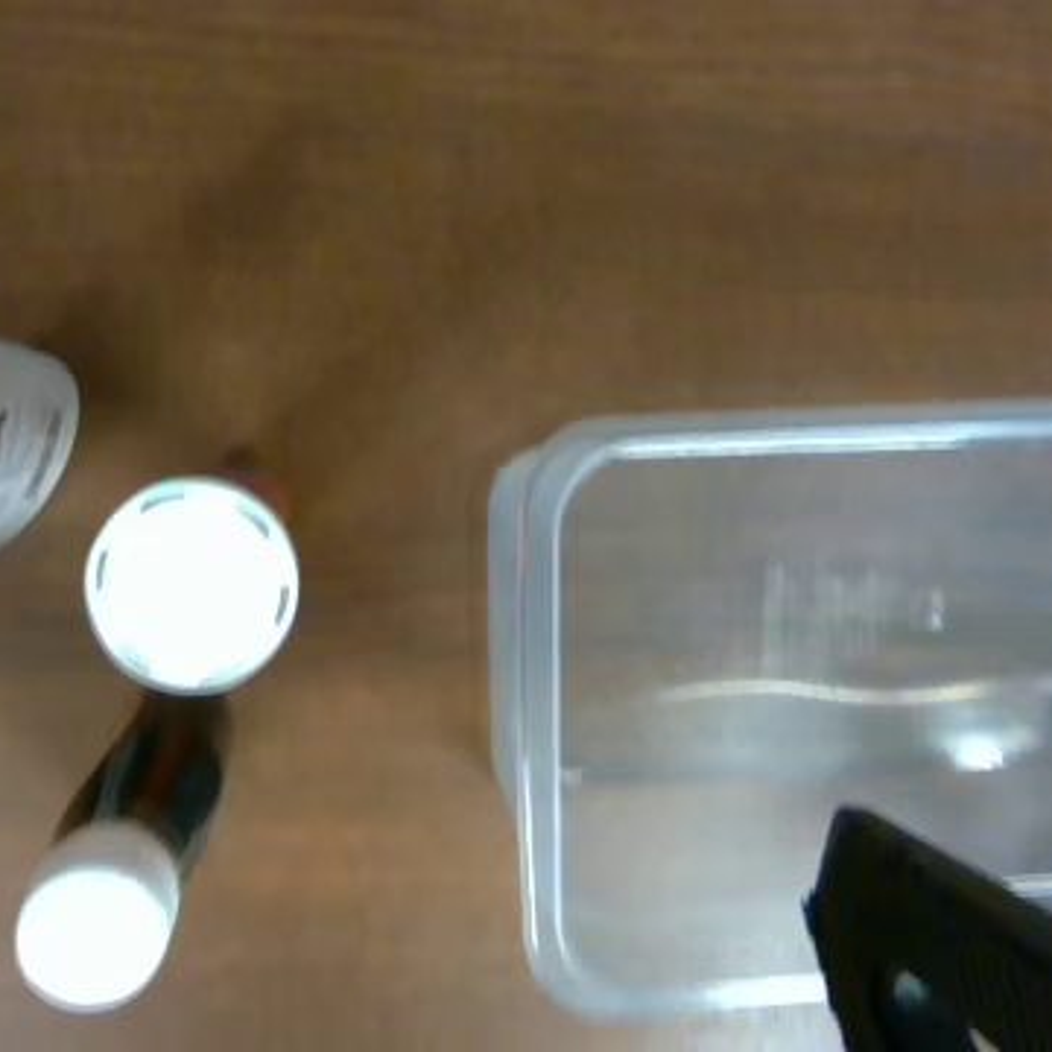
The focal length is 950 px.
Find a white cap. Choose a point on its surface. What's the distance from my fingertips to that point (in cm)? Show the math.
Where the fingertips would meet: at (388, 864), depth ≈ 9.5 cm
White cap: at (191, 571), depth ≈ 15.5 cm
Forward = object depth - fingertip depth = 15.5 - 9.5 = 6.0 cm
Right of the fingertips ≈ -3.3 cm
Down from the fingertips ≈ -2.7 cm
Straight-line distance = √(forward² + right² + down²) = √(6.0² + (-3.3)² + (-2.7)²) = 7.4 cm
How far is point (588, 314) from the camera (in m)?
0.29
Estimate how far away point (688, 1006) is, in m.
0.21
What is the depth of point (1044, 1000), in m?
0.06
